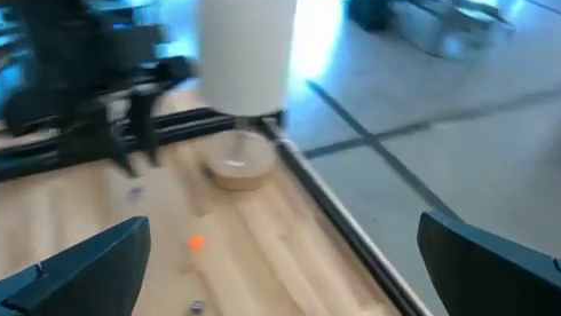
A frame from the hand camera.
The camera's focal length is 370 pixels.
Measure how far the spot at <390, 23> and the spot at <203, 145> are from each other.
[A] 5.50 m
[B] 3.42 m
[B]
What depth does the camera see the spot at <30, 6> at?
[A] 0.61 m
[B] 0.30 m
[B]
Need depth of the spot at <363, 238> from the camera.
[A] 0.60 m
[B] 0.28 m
[A]
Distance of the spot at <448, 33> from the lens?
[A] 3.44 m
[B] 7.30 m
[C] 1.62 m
[A]
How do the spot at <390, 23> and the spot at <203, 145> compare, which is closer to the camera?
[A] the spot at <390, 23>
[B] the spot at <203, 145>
[B]
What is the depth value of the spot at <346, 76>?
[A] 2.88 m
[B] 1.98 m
[A]
